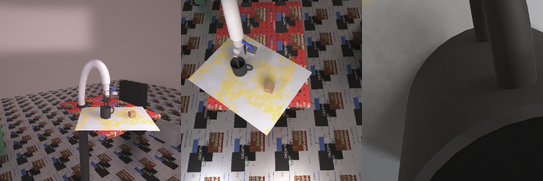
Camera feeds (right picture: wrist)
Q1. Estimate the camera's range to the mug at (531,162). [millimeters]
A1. It's about 179mm away.

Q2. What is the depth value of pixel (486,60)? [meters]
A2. It's roughly 0.121m from the lens.

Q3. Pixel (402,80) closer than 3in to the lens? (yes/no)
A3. no

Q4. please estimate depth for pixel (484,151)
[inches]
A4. Somewhere near 6.9in.

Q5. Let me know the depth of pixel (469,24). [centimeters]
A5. Approximately 16.0cm.

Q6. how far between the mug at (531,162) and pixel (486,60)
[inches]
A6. About 2.9in, straight-line.

